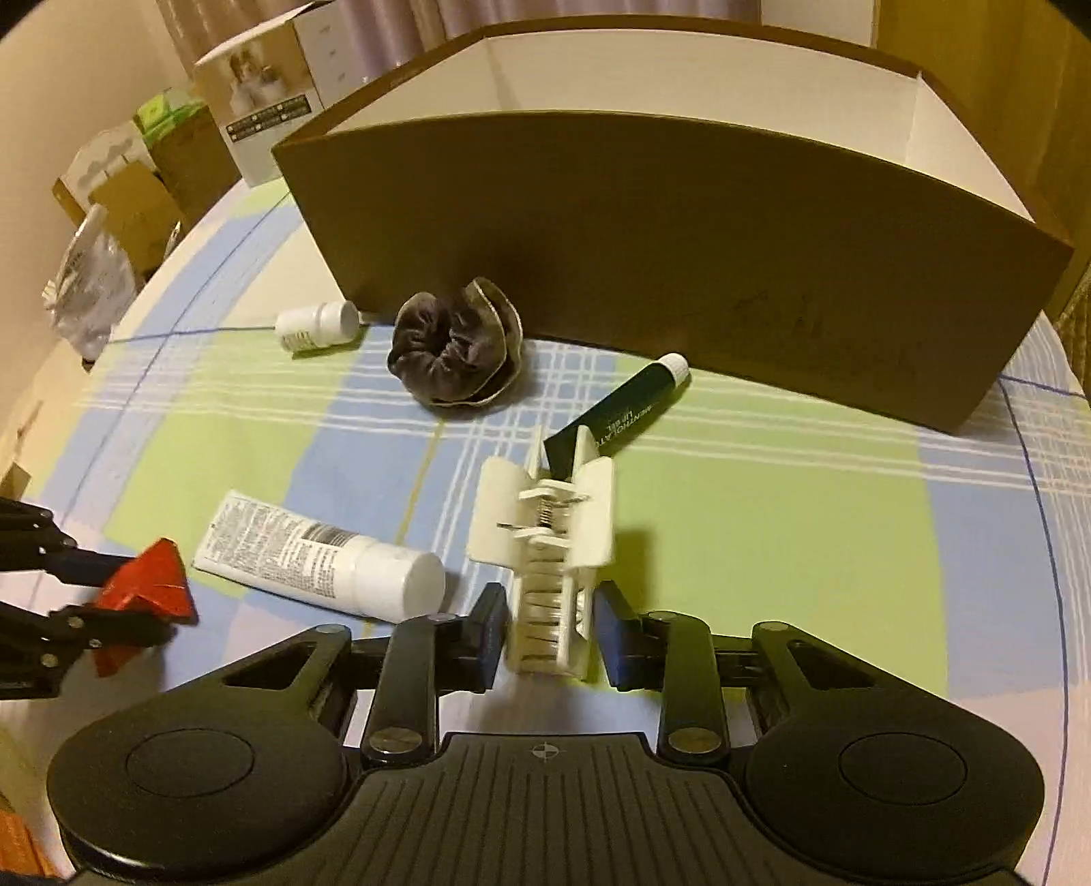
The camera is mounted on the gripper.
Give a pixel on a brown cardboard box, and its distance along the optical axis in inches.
682,273, 7.1 in
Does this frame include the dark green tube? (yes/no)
Yes
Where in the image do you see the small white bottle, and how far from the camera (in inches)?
318,326, 10.2 in
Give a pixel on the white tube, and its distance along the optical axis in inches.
321,553, 6.8 in
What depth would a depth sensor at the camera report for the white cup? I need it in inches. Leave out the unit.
No white cup in this image
